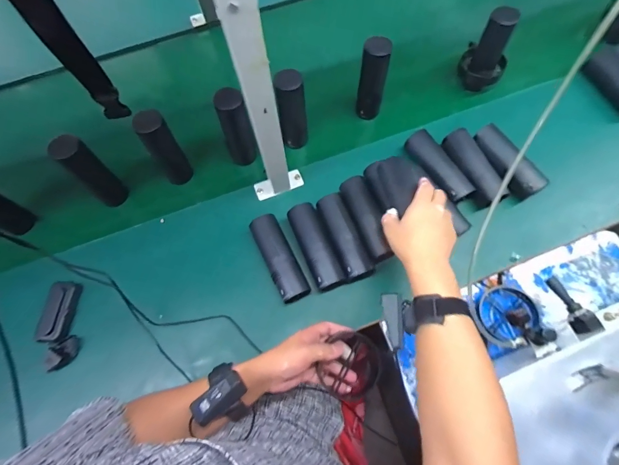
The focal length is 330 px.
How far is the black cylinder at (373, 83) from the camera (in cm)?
68.2
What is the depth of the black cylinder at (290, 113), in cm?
66.6
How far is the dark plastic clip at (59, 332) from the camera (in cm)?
59.0
